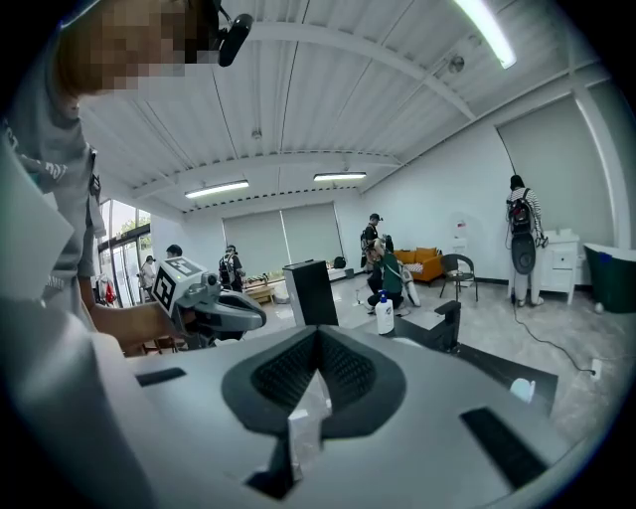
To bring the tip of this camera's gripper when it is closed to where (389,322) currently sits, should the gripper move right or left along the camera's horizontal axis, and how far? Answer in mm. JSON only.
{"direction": "right", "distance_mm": 312}

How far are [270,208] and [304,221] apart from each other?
3.478 feet

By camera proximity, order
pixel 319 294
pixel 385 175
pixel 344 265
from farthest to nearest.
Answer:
1. pixel 344 265
2. pixel 385 175
3. pixel 319 294

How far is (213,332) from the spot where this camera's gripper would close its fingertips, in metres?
0.22

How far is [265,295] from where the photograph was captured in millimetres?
3514

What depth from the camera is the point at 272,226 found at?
4201 millimetres

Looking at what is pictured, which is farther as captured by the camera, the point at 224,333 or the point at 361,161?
the point at 361,161

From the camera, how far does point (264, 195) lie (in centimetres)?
386.2

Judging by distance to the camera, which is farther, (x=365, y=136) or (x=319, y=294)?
(x=365, y=136)

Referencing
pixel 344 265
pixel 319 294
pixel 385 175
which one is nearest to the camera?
pixel 319 294

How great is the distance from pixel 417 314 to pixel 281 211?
13.355 feet

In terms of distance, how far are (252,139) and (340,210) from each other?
3354 millimetres

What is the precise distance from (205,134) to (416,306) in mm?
3661

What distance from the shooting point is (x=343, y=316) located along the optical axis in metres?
2.28

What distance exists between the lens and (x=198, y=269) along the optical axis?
0.735ft

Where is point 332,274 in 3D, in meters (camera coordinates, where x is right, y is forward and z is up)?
(0.402, 4.598, -0.732)

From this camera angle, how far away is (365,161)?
8.652 feet

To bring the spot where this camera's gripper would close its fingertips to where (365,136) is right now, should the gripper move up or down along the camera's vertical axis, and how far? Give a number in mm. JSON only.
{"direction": "up", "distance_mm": 1951}

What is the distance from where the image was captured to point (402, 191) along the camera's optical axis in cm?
314.5

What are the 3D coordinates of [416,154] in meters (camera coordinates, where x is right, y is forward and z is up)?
(1.952, 2.391, 1.939)

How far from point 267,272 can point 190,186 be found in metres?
2.85

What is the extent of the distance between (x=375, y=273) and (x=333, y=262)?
2473 millimetres

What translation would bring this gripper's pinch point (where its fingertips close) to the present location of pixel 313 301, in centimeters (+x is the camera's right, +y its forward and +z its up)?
(-4.7, 121.9, -40.7)

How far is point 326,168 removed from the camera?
3.07 metres

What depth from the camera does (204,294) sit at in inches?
8.04

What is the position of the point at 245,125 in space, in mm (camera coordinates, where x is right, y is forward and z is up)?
(-890, 1397, 1522)

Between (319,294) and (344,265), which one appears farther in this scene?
(344,265)
